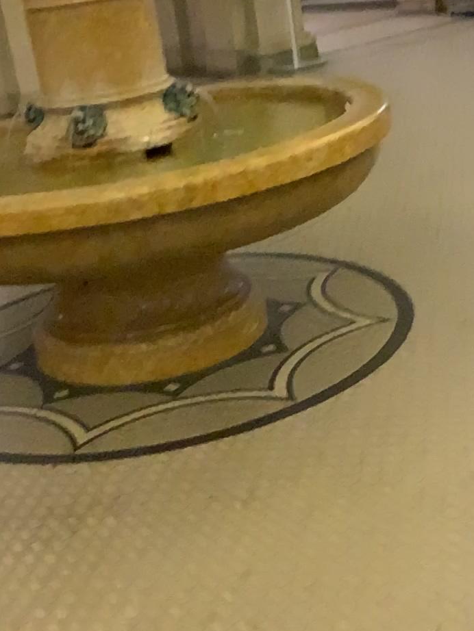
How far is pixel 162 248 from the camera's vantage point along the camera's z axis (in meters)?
3.15

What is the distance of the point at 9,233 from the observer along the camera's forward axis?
9.94 ft

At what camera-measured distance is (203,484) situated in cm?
301

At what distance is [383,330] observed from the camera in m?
3.83

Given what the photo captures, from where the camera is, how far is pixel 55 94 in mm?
3679

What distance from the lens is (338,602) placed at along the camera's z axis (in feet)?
7.90

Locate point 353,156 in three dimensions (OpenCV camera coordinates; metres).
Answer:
(0.37, -0.50, 3.42)

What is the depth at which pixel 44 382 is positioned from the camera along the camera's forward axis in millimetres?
3810

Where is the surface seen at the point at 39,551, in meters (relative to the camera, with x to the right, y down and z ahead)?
(-0.50, 0.60, 2.80)

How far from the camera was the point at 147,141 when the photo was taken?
12.0ft

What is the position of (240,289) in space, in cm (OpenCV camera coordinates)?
(1, -10, 427)

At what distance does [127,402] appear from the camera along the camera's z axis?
3.55 meters
